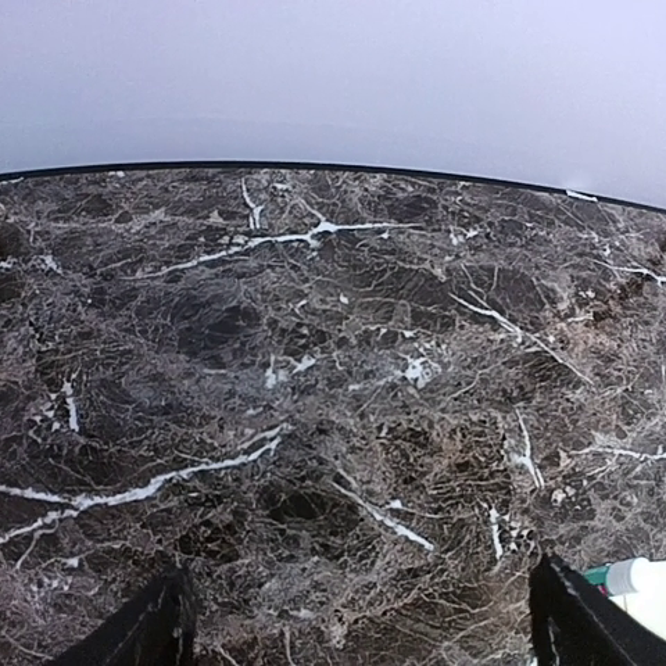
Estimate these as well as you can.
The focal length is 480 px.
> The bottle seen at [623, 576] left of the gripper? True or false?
false
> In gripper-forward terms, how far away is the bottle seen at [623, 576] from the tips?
3.9 in forward.
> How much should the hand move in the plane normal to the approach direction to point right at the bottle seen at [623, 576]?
6.7 in right / 6.0 in down.
